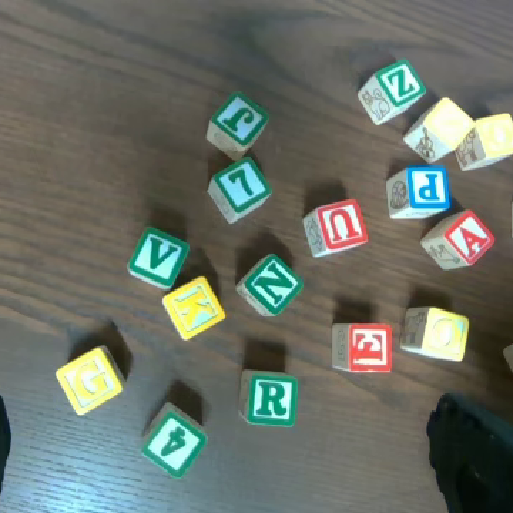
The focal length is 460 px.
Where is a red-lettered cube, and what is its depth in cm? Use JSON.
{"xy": [334, 223], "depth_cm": 30.7}
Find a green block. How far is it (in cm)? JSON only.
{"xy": [160, 255], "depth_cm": 28.9}
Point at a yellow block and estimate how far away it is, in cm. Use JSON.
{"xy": [191, 304], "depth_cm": 28.7}
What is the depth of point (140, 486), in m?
0.30
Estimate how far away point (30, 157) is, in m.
0.32
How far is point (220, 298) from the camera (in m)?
0.32
